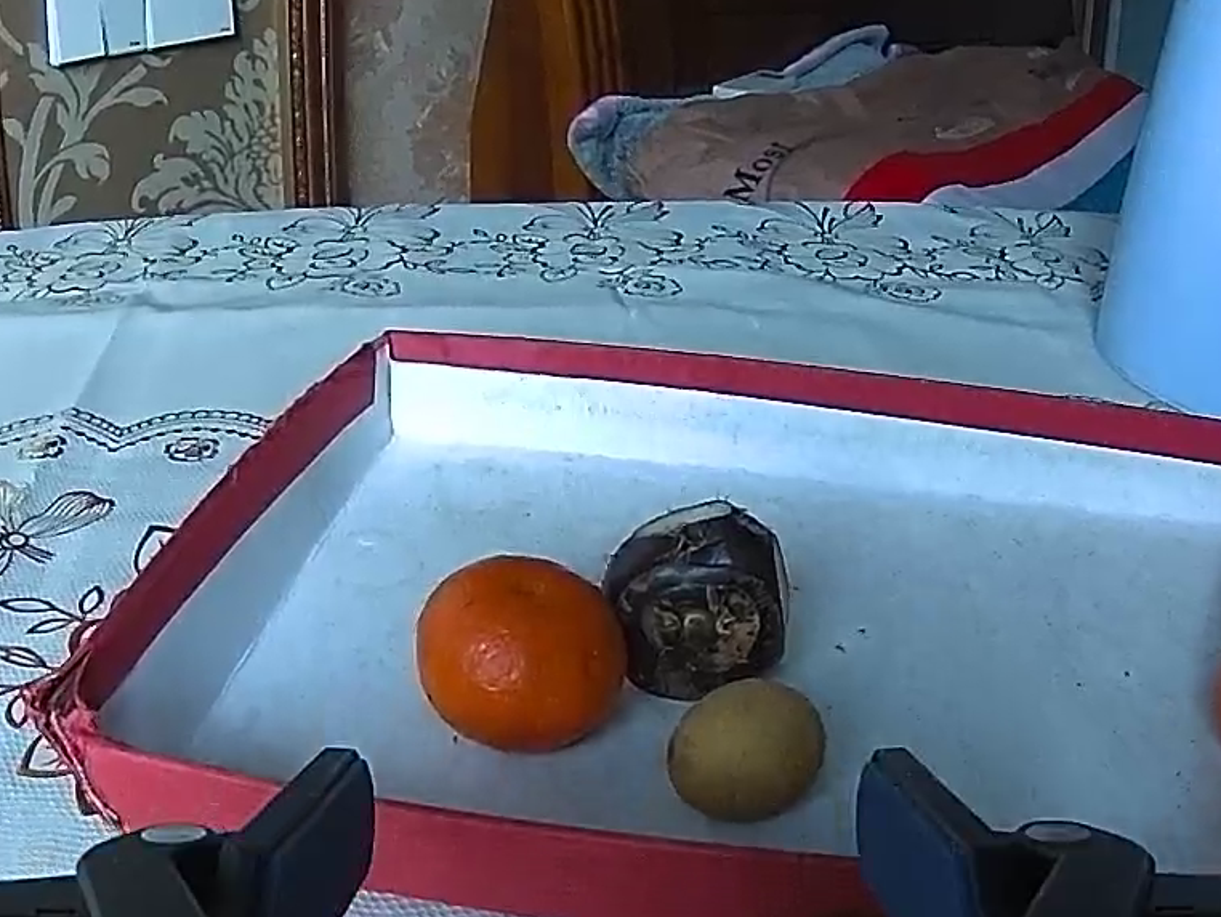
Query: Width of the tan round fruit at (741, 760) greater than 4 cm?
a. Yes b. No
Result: b
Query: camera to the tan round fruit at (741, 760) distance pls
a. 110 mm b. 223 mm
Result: b
